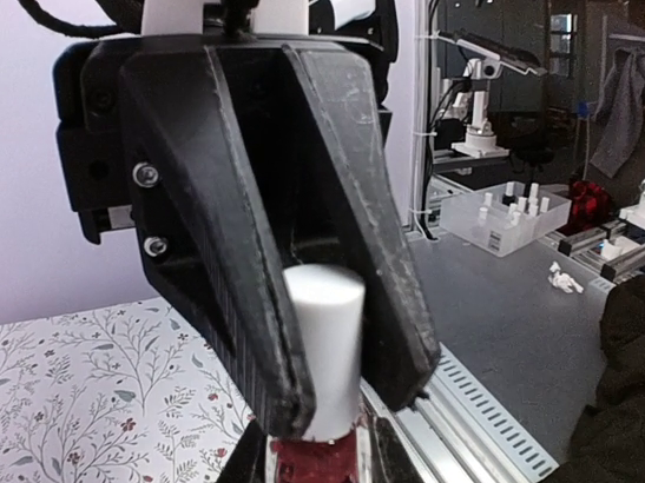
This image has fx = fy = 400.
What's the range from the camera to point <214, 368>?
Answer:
Around 18.5 inches.
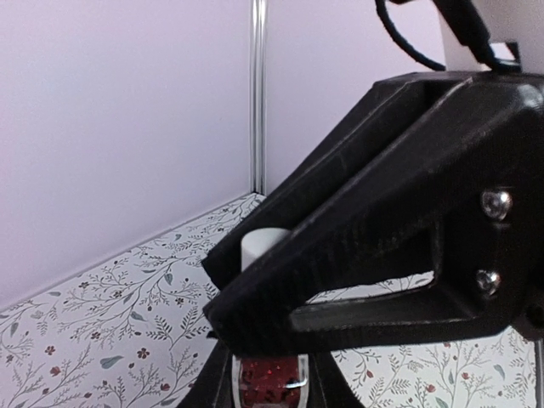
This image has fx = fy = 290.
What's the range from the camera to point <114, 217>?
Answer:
Around 20.2 inches.
